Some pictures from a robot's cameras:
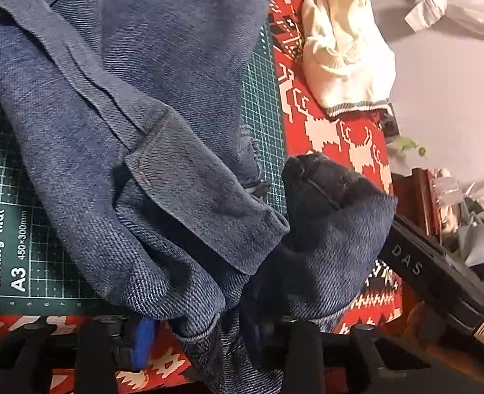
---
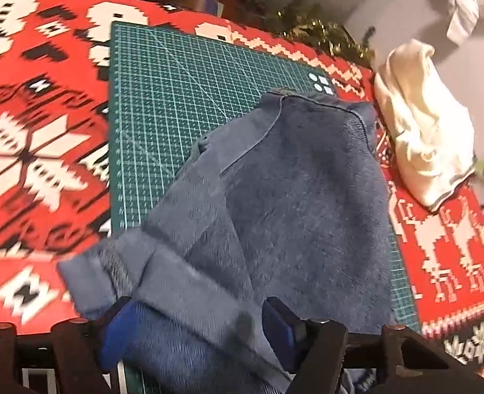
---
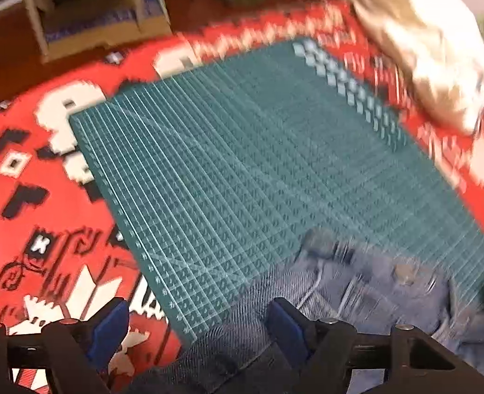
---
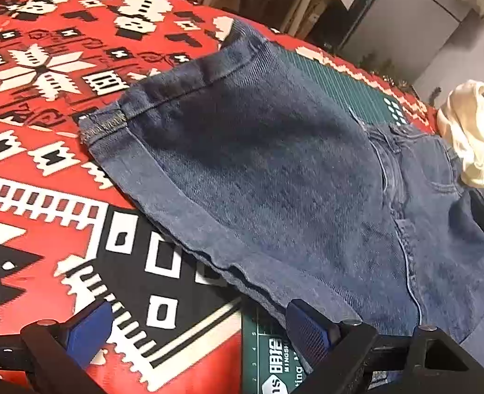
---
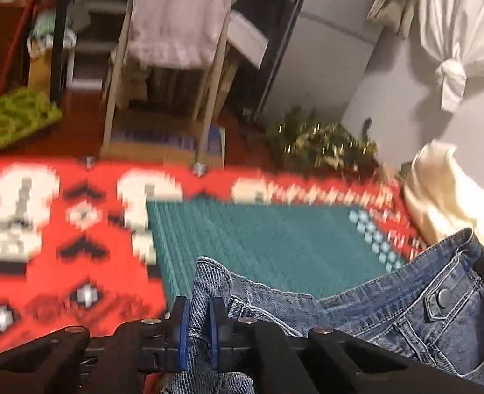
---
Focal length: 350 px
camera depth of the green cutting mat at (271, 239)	14.3 in
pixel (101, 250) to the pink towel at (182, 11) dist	34.5 in
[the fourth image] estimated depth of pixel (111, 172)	9.4 in
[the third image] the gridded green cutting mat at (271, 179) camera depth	11.5 in
